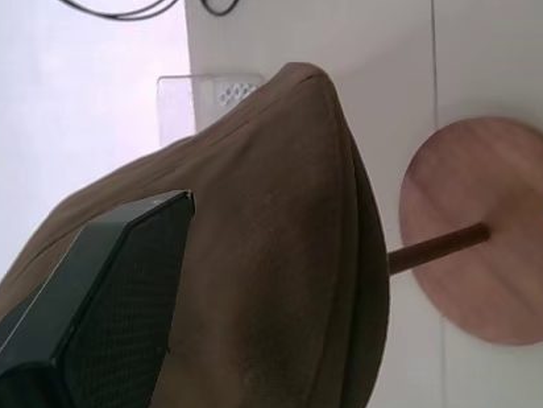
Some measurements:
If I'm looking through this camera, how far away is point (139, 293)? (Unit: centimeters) Maybe 8.0 centimeters.
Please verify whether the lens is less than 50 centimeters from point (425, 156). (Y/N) Y
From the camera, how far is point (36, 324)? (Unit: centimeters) 6.4 centimeters.
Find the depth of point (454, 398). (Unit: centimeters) It's 36.0 centimeters away.
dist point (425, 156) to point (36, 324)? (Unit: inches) Somewhere around 12.1 inches.
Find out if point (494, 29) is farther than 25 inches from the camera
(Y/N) N
